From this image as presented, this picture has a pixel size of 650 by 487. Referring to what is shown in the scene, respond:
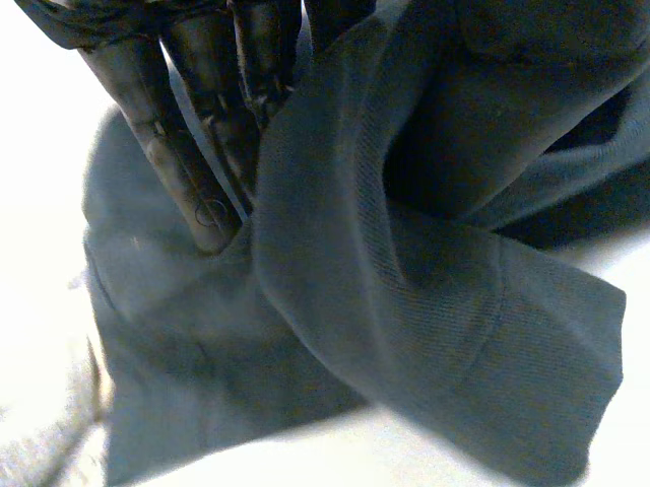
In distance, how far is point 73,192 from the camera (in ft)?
1.71

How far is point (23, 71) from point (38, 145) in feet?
0.28

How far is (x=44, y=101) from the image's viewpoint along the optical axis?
492 mm

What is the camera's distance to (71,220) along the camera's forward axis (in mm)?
526

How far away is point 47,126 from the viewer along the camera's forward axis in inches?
19.58

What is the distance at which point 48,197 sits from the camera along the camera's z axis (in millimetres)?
509

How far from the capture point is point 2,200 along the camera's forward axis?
48.6 cm

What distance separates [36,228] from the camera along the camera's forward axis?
0.51 meters

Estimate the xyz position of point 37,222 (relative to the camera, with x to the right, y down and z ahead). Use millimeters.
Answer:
(-371, -31, 507)

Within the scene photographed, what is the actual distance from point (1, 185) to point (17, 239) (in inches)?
2.72

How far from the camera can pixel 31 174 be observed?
1.628 feet

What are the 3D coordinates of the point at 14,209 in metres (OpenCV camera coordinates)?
(-0.389, -0.047, 0.493)

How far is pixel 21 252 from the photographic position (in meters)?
0.50

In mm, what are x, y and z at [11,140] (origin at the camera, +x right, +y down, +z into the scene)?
(-383, -130, 481)

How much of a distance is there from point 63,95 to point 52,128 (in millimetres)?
44
